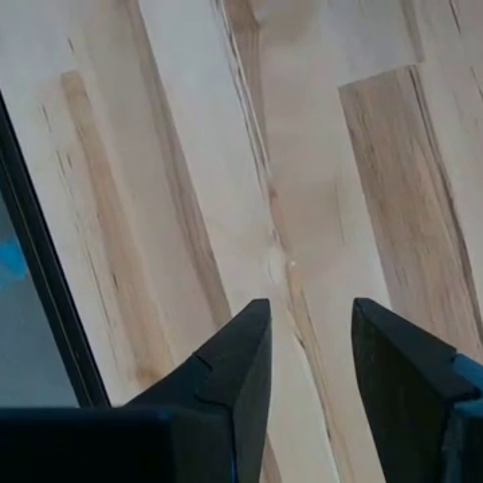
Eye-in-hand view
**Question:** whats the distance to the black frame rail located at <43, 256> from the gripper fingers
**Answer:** 0.216 metres, roughly.

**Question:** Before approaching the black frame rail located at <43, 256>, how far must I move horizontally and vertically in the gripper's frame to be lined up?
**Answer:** It's 0.152 metres left and 0.045 metres down.

